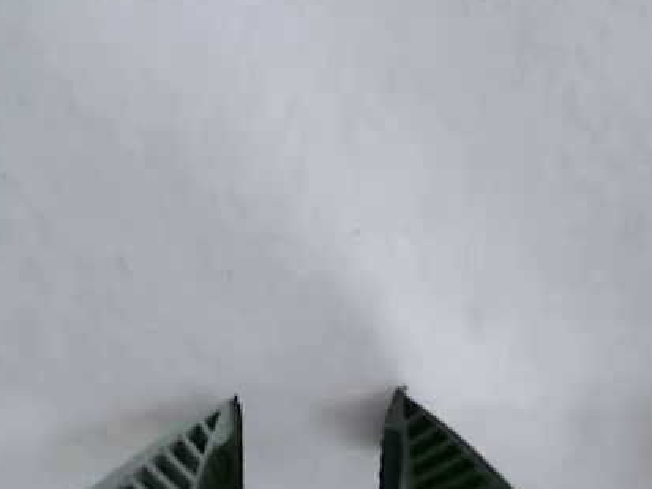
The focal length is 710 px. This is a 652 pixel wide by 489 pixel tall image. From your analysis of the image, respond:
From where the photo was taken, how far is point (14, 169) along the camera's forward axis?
11.9 centimetres

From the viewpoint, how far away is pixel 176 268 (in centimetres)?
12.1

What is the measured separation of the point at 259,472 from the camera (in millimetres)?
125

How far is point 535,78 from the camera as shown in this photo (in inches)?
4.71

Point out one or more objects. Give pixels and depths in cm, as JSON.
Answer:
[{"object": "white table", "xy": [254, 106], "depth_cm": 11.9}]

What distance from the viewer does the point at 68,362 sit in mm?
122

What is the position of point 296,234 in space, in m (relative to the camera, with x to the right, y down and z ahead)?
(-0.005, -0.002, 0.121)

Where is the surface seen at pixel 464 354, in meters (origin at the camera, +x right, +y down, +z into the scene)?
(0.024, 0.019, 0.124)

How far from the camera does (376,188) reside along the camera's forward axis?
121 mm

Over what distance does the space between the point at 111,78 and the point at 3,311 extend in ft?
0.146

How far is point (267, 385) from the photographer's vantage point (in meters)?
0.123

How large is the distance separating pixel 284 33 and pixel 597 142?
0.054 meters

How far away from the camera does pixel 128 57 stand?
11.8 cm

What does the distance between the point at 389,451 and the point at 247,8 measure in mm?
73

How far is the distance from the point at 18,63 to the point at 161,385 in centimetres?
5.9
